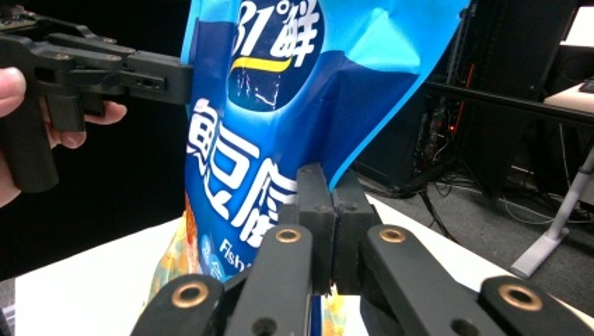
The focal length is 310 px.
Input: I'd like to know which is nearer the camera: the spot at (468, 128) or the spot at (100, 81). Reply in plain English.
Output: In the depth comparison of the spot at (468, 128) and the spot at (100, 81), the closer one is the spot at (100, 81).
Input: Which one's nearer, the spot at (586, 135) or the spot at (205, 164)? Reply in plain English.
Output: Checking the spot at (586, 135) against the spot at (205, 164), the one with less depth is the spot at (205, 164).
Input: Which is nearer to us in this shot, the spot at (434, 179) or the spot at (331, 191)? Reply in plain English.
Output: In the comparison between the spot at (434, 179) and the spot at (331, 191), the closer to the camera is the spot at (331, 191).
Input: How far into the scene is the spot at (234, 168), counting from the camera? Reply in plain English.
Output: The estimated depth of the spot at (234, 168) from the camera is 5.8 inches.
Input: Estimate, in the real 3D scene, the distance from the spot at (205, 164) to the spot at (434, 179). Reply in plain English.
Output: The segment joining the spot at (205, 164) and the spot at (434, 179) has a length of 78.2 inches.
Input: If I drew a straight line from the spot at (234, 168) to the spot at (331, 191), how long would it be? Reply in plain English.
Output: The vector from the spot at (234, 168) to the spot at (331, 191) has a length of 2.6 inches.
